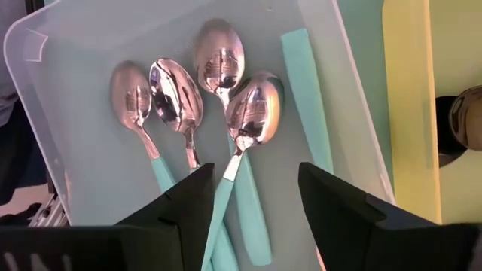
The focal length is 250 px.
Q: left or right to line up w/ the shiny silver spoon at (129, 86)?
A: left
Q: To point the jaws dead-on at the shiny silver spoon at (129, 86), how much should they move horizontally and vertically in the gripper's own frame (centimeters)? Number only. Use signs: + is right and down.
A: -9.7, -2.5
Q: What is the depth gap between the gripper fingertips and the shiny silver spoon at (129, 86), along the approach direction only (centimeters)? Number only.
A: 9.7
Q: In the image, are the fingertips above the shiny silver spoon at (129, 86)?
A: no
